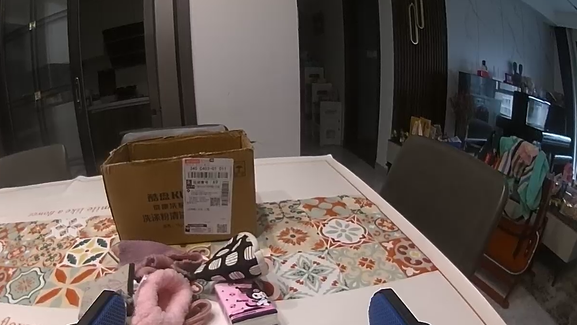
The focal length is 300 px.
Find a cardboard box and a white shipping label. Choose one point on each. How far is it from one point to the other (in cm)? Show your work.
Cardboard box: pixel (145, 185), depth ≈ 41.9 cm
White shipping label: pixel (206, 176), depth ≈ 42.4 cm
Gap in the image plane ≈ 9.3 cm
Depth gap = 42.4 − 41.9 = 0.5 cm
Total distance = √(gap in the image plane² + depth gap²) = √(9.3² + 0.5²) = 9.3 cm
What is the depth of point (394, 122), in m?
2.399
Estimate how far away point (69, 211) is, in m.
0.613
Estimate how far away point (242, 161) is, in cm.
42.0
